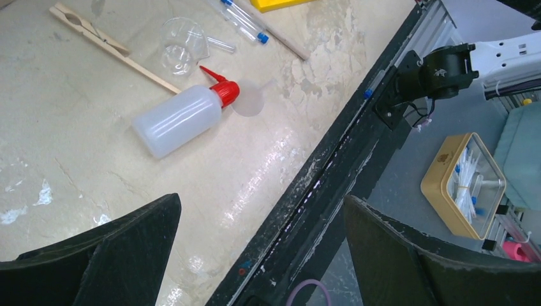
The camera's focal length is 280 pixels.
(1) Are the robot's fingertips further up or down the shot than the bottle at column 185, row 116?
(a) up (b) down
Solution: (b) down
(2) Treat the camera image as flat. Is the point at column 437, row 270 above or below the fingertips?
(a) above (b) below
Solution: (b) below
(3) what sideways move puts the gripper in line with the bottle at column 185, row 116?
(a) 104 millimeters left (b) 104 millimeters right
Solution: (a) 104 millimeters left
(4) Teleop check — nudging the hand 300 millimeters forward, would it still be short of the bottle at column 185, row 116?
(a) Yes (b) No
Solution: (b) No
